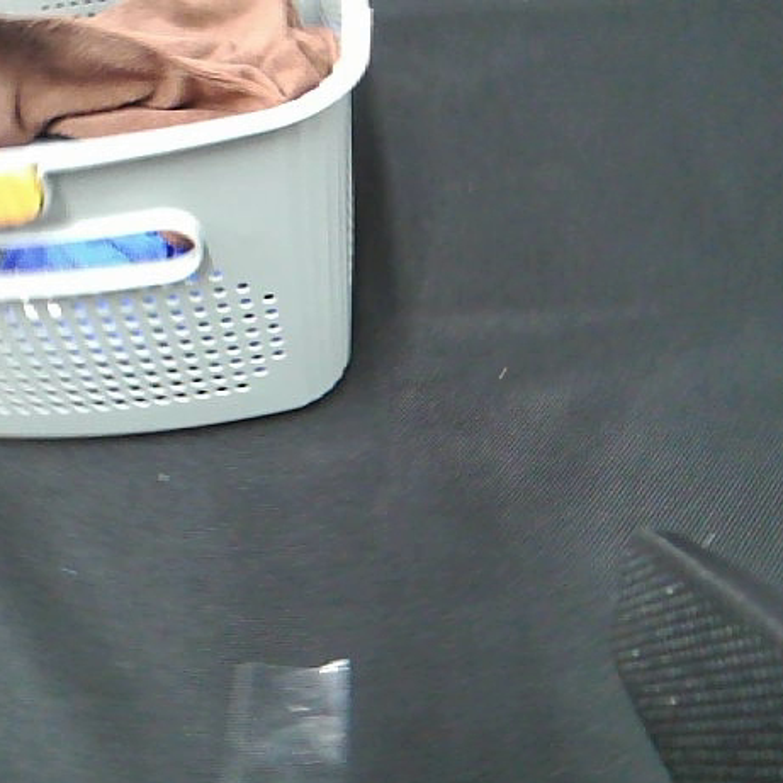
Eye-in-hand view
(1) Which side edge of the image, right or left, would the blue cloth at column 78, row 257 reach if pushed sideways along the longest route out?
Solution: Right
(2) Is the grey perforated basket at column 172, row 340 closer to the image's right edge than to its left edge?
Solution: No
(3) Should the camera pan left to bring the blue cloth at column 78, row 257 to the centre of the shot?
Solution: Yes
